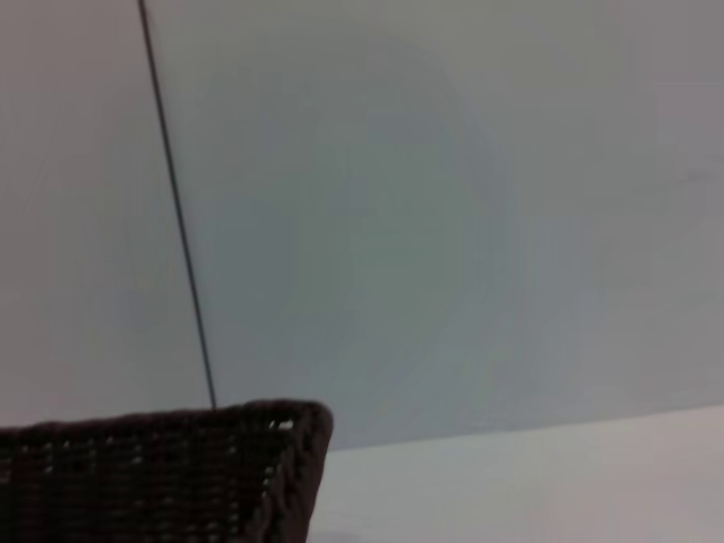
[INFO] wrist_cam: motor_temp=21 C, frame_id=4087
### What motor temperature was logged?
21 C

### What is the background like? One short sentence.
It is a plain, pale grey panel with a thin dark line running down it, above a white surface.

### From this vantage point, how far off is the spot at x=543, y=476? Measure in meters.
0.468 meters.

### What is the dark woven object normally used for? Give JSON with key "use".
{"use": "holding or storing things"}

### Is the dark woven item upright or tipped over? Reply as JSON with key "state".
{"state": "upright"}

